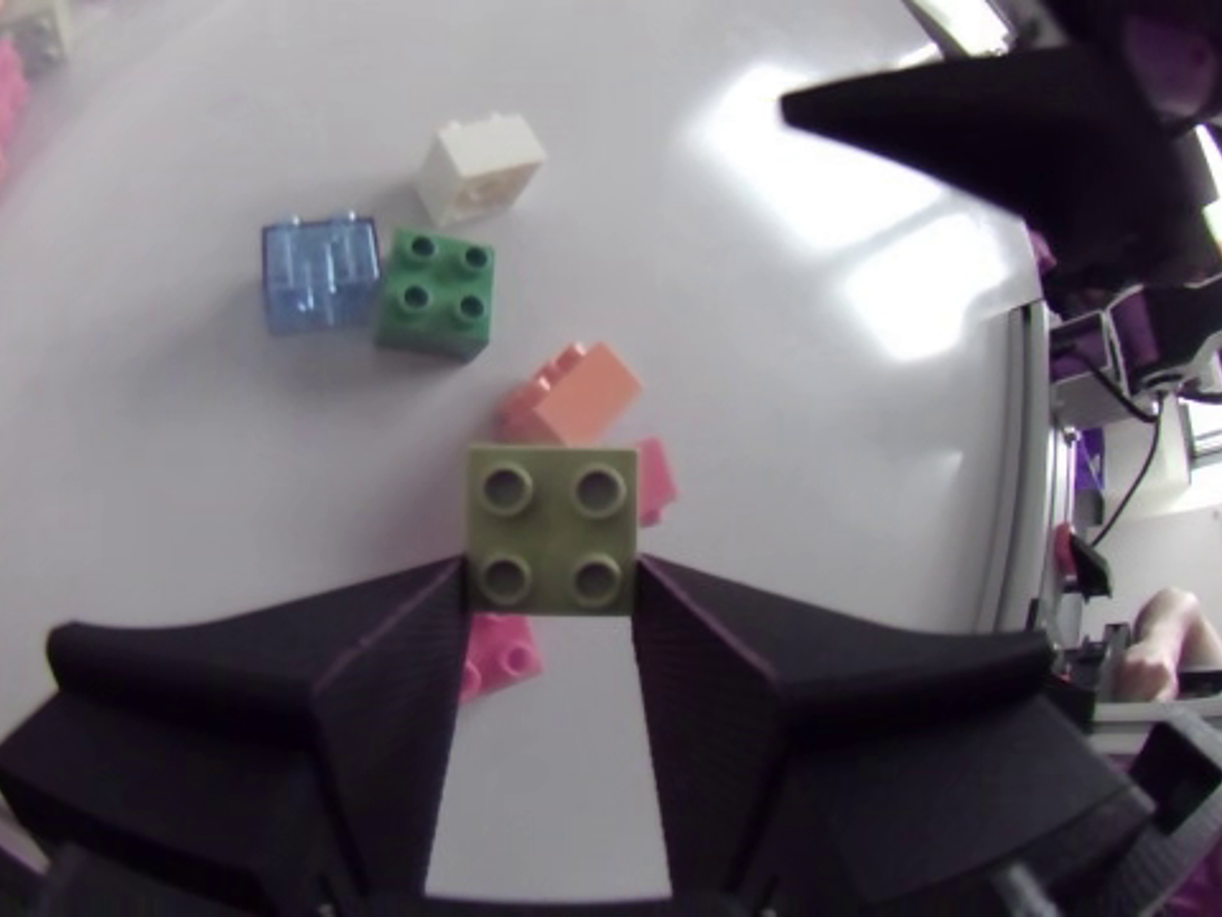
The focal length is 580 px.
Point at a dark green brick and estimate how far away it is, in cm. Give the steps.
Location: (436, 291)
Edges: (380, 285), (490, 305)
Size in the image = √((490 − 380)² + (305 − 285)²) = 112 px
Real size ≈ 3.2 cm
Depth = focal length × real size / size in the image = 580 × 3.2 / 112 = 16.6 cm
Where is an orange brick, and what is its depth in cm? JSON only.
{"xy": [574, 396], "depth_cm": 15.6}
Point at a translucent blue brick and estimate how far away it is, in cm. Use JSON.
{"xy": [322, 268], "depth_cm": 13.8}
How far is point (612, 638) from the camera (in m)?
0.18
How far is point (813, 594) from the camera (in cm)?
21.8
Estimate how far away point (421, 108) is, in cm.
19.3
